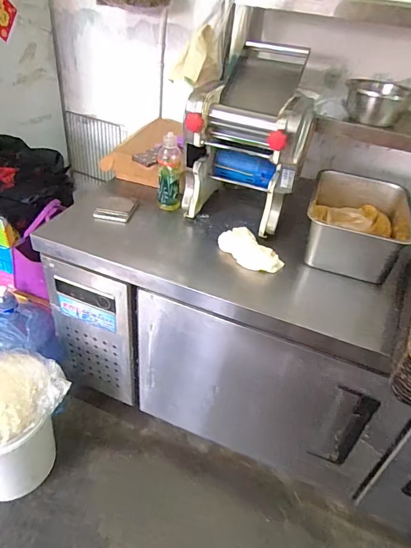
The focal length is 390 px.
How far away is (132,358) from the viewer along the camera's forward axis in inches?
47.62

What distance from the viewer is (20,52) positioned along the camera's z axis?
1.442 m

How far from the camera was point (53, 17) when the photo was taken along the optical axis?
155.6 cm

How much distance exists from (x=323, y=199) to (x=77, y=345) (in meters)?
0.905

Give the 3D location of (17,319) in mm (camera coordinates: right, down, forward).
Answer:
(-626, 151, 1315)

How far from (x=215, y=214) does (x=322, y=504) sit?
3.321 ft

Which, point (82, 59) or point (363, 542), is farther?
point (82, 59)

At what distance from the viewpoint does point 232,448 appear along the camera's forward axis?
1.429 m

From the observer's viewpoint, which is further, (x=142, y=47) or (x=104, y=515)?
(x=142, y=47)

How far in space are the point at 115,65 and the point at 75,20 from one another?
254 millimetres

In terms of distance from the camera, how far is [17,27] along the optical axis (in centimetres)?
141.2

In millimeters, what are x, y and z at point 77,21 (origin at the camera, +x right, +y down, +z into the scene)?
(-523, -1030, 1612)

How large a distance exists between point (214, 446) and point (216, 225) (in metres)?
0.813

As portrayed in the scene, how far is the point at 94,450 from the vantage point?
1.400m

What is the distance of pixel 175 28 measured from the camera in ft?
4.677

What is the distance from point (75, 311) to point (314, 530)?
40.52 inches

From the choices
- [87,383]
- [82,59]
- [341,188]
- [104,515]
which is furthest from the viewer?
[82,59]

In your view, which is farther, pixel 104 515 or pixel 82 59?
pixel 82 59

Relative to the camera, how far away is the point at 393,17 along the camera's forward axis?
118.5 centimetres

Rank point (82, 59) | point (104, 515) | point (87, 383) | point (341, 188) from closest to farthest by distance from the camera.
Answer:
1. point (341, 188)
2. point (104, 515)
3. point (87, 383)
4. point (82, 59)

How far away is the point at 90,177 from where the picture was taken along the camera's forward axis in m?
1.941

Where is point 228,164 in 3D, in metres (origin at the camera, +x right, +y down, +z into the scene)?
(0.068, -0.323, 1.165)

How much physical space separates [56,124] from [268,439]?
5.186ft
